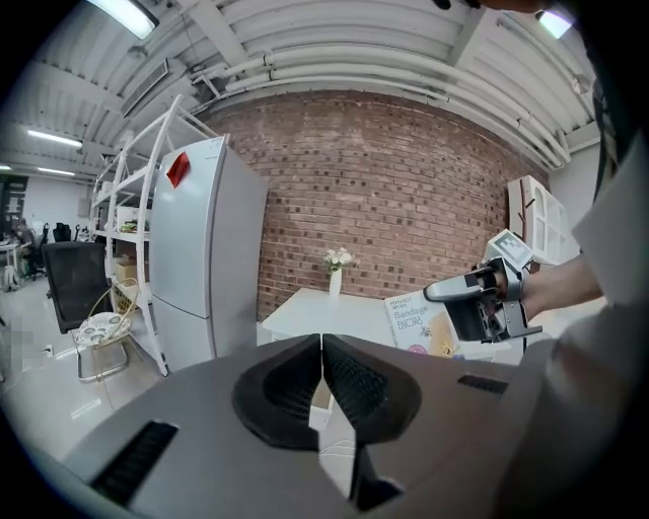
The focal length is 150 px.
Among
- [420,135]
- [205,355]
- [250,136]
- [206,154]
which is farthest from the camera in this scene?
[250,136]

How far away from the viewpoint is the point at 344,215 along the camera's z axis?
109.7 centimetres

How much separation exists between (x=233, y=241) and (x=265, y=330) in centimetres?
84.0

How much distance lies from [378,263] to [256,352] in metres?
1.115

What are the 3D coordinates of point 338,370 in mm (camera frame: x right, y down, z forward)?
(9, 71, 87)

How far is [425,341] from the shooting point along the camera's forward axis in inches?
6.41

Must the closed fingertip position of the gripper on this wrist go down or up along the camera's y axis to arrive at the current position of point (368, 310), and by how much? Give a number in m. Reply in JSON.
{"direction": "down", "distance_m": 0.249}

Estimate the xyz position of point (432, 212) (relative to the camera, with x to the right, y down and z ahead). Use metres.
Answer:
(0.838, -0.382, 1.017)

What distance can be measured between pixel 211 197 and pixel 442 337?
33.66 inches

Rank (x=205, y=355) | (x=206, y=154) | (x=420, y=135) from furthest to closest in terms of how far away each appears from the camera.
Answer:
(x=420, y=135)
(x=205, y=355)
(x=206, y=154)

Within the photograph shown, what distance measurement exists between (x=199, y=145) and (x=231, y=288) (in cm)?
79.6

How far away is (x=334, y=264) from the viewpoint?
947 mm

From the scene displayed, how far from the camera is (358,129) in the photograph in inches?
40.15

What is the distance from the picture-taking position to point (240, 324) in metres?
0.948

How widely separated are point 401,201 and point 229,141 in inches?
66.89

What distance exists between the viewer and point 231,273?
2.658ft

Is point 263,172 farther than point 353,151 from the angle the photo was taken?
Yes

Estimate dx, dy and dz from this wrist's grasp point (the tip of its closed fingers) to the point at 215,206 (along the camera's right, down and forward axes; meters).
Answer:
(-0.512, -0.310, 0.491)

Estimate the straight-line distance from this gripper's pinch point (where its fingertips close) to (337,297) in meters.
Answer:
0.976

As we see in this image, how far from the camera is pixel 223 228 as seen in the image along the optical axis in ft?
2.253

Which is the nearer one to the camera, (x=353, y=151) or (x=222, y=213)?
(x=222, y=213)

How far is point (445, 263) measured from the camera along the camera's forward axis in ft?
3.399

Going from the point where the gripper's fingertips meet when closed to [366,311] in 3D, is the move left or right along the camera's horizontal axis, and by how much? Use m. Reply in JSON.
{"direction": "right", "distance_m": 0.247}

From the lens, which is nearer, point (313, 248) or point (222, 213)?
point (222, 213)

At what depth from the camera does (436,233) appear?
1027 millimetres

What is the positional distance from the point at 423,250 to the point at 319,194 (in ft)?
2.951

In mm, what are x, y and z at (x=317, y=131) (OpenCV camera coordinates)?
(-54, -1095, 1058)
